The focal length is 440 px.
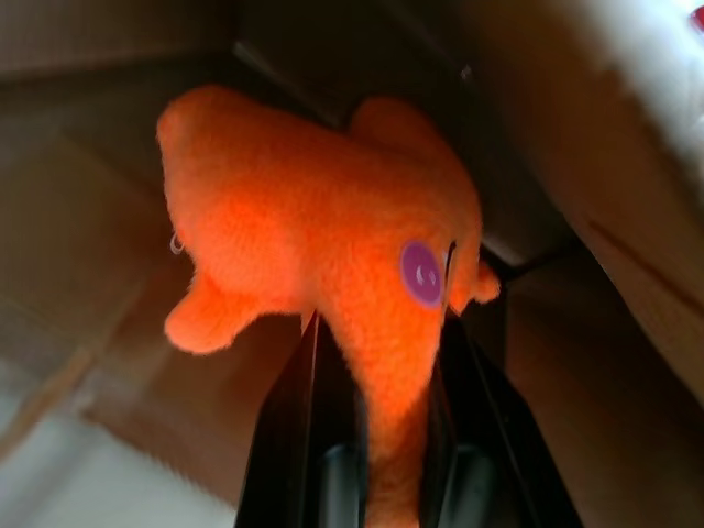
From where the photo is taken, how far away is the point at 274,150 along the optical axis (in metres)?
0.10

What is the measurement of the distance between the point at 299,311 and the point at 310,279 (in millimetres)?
16

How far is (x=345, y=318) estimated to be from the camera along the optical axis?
0.07 m

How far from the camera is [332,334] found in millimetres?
70

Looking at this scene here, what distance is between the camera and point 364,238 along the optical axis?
0.07 metres

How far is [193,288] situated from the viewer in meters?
0.11

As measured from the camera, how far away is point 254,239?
0.297 feet

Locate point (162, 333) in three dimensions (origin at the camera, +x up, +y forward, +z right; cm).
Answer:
(-2.2, 13.1, -5.6)

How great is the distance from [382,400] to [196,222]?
0.201ft

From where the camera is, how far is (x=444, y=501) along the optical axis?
0.06 m

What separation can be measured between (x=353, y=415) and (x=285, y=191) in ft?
0.16

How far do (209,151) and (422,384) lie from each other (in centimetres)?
7.1

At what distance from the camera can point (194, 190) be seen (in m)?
0.10

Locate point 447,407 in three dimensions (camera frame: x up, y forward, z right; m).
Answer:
(-0.021, 0.062, 0.014)

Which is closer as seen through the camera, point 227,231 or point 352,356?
point 352,356

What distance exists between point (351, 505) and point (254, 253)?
0.05 metres

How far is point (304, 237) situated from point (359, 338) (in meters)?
0.03

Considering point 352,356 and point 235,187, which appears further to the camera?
point 235,187

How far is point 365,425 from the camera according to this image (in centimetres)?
6.4

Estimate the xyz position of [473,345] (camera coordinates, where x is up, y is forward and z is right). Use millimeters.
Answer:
(-14, 71, 20)

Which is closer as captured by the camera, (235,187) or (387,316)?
(387,316)
